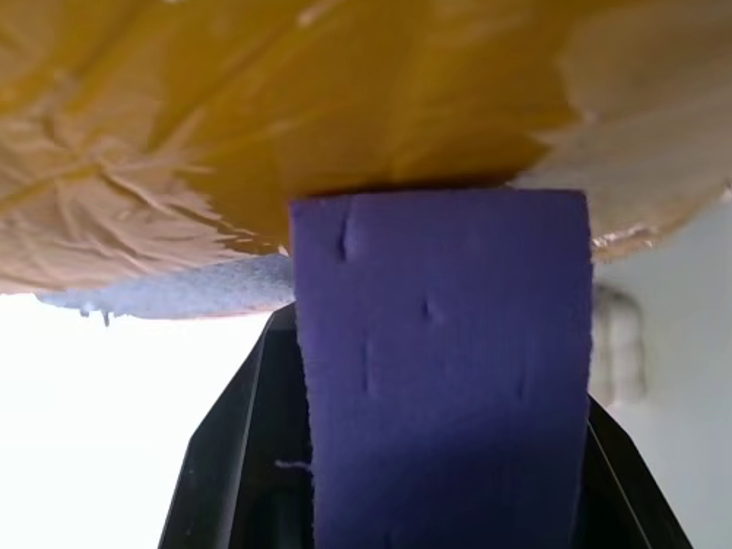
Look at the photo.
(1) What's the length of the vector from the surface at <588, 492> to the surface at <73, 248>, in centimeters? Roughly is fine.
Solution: Roughly 7 centimeters.
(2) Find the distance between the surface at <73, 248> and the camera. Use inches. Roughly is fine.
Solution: Roughly 3 inches.
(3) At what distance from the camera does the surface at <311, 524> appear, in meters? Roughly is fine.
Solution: Roughly 0.06 meters.
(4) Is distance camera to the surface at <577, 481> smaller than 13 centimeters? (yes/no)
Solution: Yes.
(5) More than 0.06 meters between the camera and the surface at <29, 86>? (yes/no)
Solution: No.
